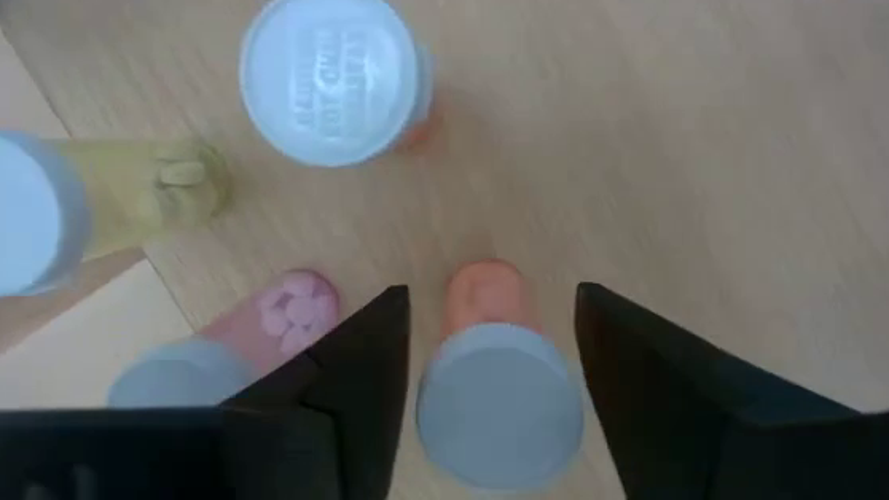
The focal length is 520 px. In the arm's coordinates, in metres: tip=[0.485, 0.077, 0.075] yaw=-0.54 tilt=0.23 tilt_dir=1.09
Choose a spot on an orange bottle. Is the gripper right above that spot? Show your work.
Orange bottle: at (496, 389)
Going straight down, the gripper lands at: (492, 308)
Offset right in the picture ≈ -0.001 m
Offset up in the picture ≈ -0.002 m
Picture right, in the arm's axes = (cos(yaw), sin(yaw)) = (cos(-0.54), sin(-0.54)) = (0.858, -0.514)
Picture up, in the arm's axes = (-sin(yaw), cos(yaw)) = (0.514, 0.858)
Move = offset right × picture right + offset up × picture up = -0.001 × (0.858, -0.514) + (-0.002) × (0.514, 0.858) = (-0.002, -0.001) m
Goal = tip + move = (0.485, 0.077) + (-0.002, -0.001) = (0.483, 0.076) m
Length of the move = √((-0.002)² + (-0.001)²) = 0.002 m
Lined up (within 0.02 m)? 0.002 < 0.02, so yes
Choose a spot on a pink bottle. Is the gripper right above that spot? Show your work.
Pink bottle: at (257, 341)
Going straight down, the gripper lands at: (492, 308)
Offset right in the picture ≈ -0.044 m
Offset up in the picture ≈ -0.001 m
Picture right, in the arm's axes = (cos(yaw), sin(yaw)) = (cos(-0.54), sin(-0.54)) = (0.858, -0.514)
Picture up, in the arm's axes = (-sin(yaw), cos(yaw)) = (0.514, 0.858)
Move = offset right × picture right + offset up × picture up = -0.044 × (0.858, -0.514) + (-0.001) × (0.514, 0.858) = (-0.038, 0.022) m
Goal = tip + move = (0.485, 0.077) + (-0.038, 0.022) = (0.447, 0.099) m
Length of the move = √((-0.038)² + 0.022²) = 0.044 m
Lined up (within 0.02 m)? 0.044 ≥ 0.02, so no
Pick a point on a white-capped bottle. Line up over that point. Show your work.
White-capped bottle: at (330, 75)
Going straight down, the gripper lands at: (492, 308)
Offset right in the picture ≈ -0.023 m
Offset up in the picture ≈ 0.043 m
Picture right, in the arm's axes = (cos(yaw), sin(yaw)) = (cos(-0.54), sin(-0.54)) = (0.858, -0.514)
Picture up, in the arm's axes = (-sin(yaw), cos(yaw)) = (0.514, 0.858)
Move = offset right × picture right + offset up × picture up = -0.023 × (0.858, -0.514) + 0.043 × (0.514, 0.858) = (0.002, 0.049) m
Goal = tip + move = (0.485, 0.077) + (0.002, 0.049) = (0.487, 0.126) m
Length of the move = √(0.002² + 0.049²) = 0.049 m
Lined up before the move (within 0.02 m)? 0.049 ≥ 0.02, so no
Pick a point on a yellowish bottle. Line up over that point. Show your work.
Yellowish bottle: at (43, 207)
Going straight down, the gripper lands at: (492, 308)
Offset right in the picture ≈ -0.069 m
Offset up in the picture ≈ 0.025 m
Picture right, in the arm's axes = (cos(yaw), sin(yaw)) = (cos(-0.54), sin(-0.54)) = (0.858, -0.514)
Picture up, in the arm's axes = (-sin(yaw), cos(yaw)) = (0.514, 0.858)
Move = offset right × picture right + offset up × picture up = -0.069 × (0.858, -0.514) + 0.025 × (0.514, 0.858) = (-0.046, 0.057) m
Goal = tip + move = (0.485, 0.077) + (-0.046, 0.057) = (0.439, 0.134) m
Length of the move = √((-0.046)² + 0.057²) = 0.073 m
Lined up before the move (within 0.02 m)? 0.073 ≥ 0.02, so no
